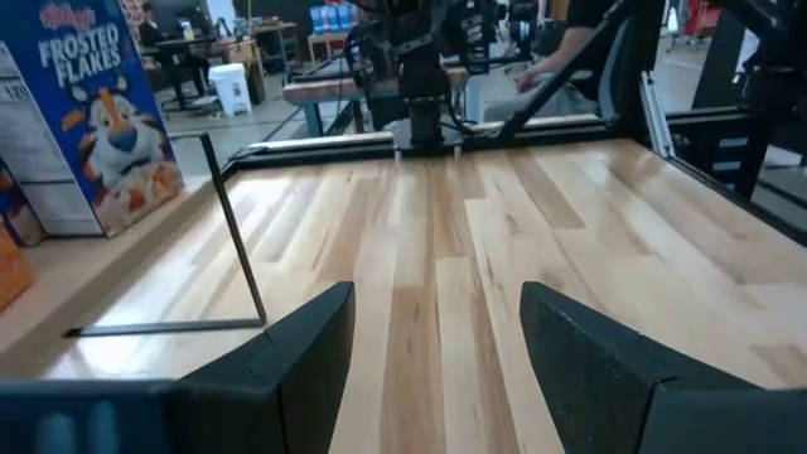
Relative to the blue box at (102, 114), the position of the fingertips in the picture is lower.
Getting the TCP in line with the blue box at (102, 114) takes 175 millimeters left and 40 millimeters up.
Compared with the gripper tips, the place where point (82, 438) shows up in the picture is lower.
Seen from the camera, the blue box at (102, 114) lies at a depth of 219 millimeters.
